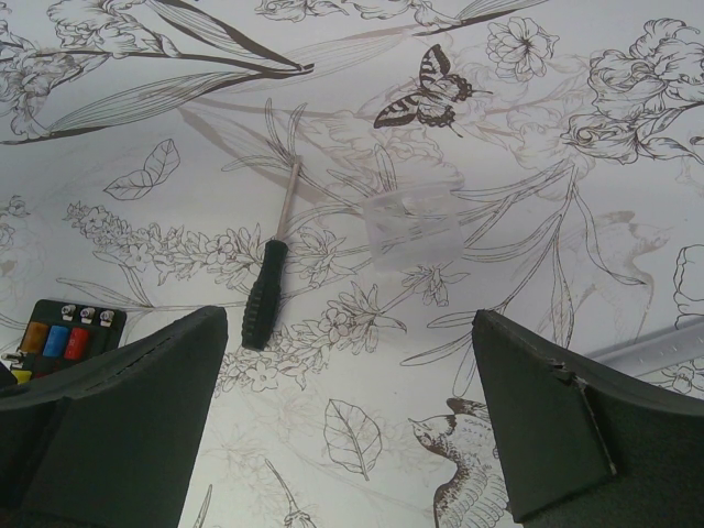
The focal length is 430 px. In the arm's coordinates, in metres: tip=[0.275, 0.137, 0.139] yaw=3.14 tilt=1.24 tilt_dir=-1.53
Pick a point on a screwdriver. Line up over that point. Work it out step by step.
Screwdriver: pixel (265, 296)
Spot straight below the gripper: (371, 369)
Offset right in the picture: about -0.066 m
Offset up in the picture: about 0.045 m
Picture right, in the arm's axes = (cos(yaw), sin(yaw)) = (cos(3.14), sin(3.14)) = (-1.000, 0.002)
Picture up, in the arm's axes = (-sin(yaw), cos(yaw)) = (-0.002, -1.000)
Move = offset right * picture right + offset up * picture up = -0.066 * (-1.000, 0.002) + 0.045 * (-0.002, -1.000) = (0.066, -0.045) m
Goal = tip + move = (0.275, 0.137) + (0.066, -0.045) = (0.341, 0.092) m
Distance to move = sqrt(0.066^2 + (-0.045)^2) = 0.080 m
Lined up to begin with (within 0.02 m)? 0.080 >= 0.02, so no
